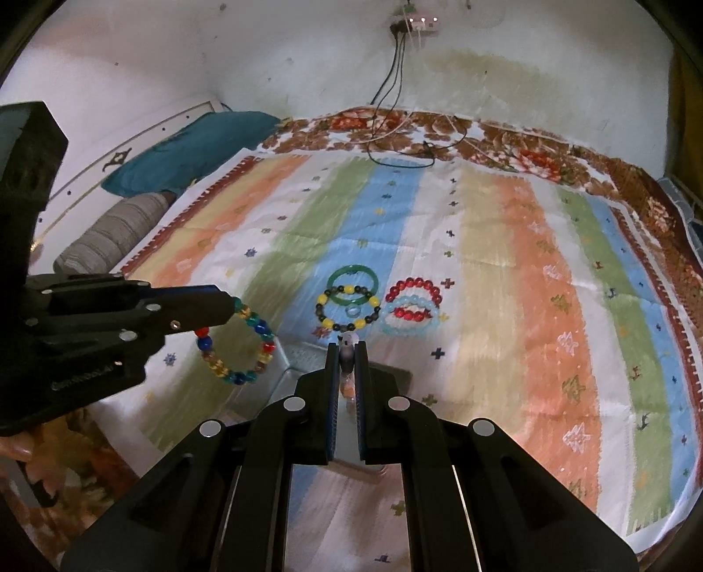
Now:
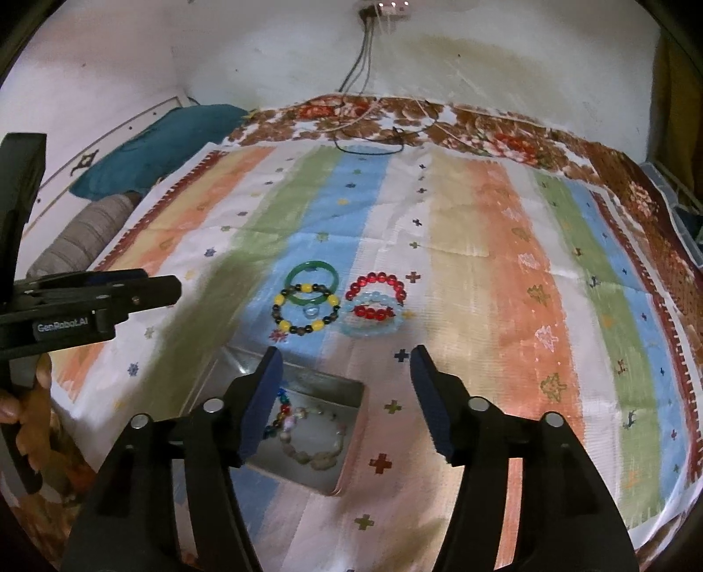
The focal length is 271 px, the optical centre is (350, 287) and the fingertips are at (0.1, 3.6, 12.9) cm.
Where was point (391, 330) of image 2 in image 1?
[428, 331]
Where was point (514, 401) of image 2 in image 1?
[537, 399]
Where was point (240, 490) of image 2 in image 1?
[294, 484]
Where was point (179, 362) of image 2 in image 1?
[219, 354]
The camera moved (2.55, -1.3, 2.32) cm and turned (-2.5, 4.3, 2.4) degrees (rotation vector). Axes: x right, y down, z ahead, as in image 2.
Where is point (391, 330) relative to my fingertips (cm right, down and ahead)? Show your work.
Match in image 1: (428, 331)
Lens distortion: too large to triangulate
Estimated depth ≈ 29.9 cm
Right of the camera = (x - centre x) × depth / focal length = (391 - 350) × 29.9 / 271 = 4.5 cm
Down from the camera = (y - centre y) × depth / focal length = (330 - 287) × 29.9 / 271 = 4.7 cm
Offset = (right, down, depth) - fingertips = (4.5, 4.7, 29.9) - (0.1, 3.6, 12.9) = (4.4, 1.1, 17.0) cm
Between the fingers? no
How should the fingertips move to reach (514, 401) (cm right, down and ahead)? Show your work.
Match in image 1: (537, 399)
Lens distortion: too large to triangulate
Estimated depth ≈ 22.9 cm
Right of the camera ≈ 17.2 cm
Down from the camera ≈ 12.0 cm
Offset = (right, down, depth) - fingertips = (17.2, 12.0, 22.9) - (0.1, 3.6, 12.9) = (17.1, 8.4, 10.0) cm
Between the fingers? no
